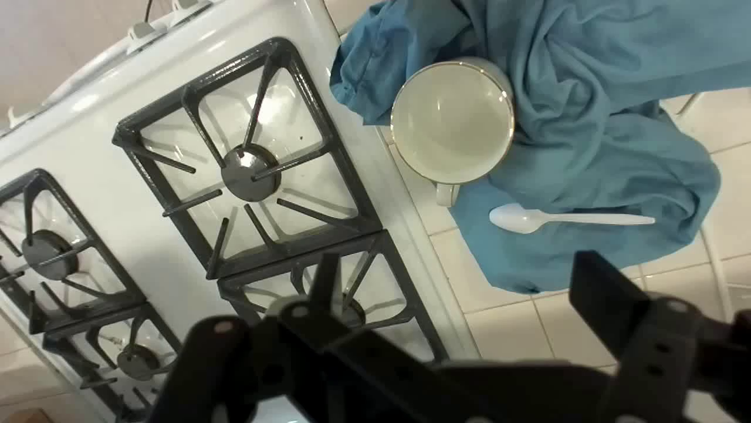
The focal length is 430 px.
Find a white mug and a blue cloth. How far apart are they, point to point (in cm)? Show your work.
White mug: at (452, 112), depth ≈ 31.8 cm
Blue cloth: at (595, 56), depth ≈ 33.1 cm
Offset in the image plane ≈ 12.1 cm
Depth offset = 33.1 − 31.8 = 1.3 cm
Straight-line distance = √(offset in the image plane² + depth offset²) = √(12.1² + 1.3²) = 12.2 cm
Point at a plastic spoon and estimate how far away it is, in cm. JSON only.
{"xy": [517, 219], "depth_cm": 42.1}
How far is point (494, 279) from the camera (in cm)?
43.0
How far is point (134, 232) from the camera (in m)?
0.604
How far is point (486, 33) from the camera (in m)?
0.353
